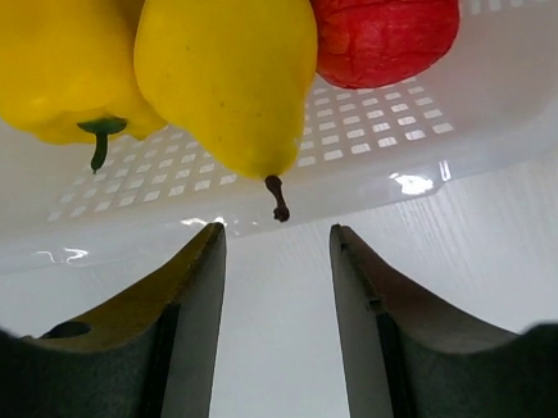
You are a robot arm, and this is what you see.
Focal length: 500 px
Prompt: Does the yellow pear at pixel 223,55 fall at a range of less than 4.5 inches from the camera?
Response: No

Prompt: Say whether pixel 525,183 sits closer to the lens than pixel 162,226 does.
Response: No

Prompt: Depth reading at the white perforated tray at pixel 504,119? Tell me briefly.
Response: 6.7 inches.

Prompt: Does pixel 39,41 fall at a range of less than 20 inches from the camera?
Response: Yes

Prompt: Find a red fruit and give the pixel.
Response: 388,7

